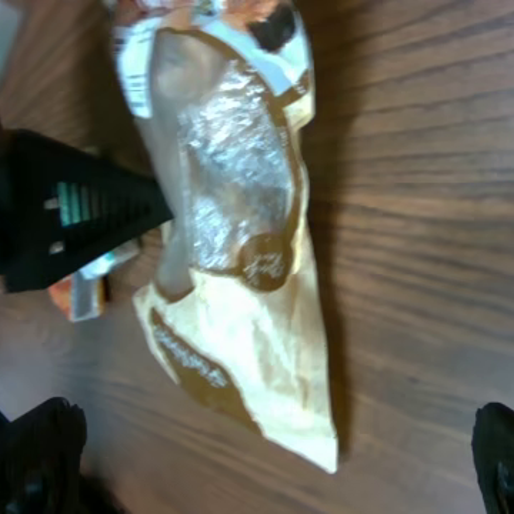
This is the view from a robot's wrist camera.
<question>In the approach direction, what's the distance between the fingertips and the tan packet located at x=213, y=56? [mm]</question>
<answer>100 mm</answer>
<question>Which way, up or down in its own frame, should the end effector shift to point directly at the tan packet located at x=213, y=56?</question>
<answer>Up</answer>
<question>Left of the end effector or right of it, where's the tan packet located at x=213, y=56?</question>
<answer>Left</answer>
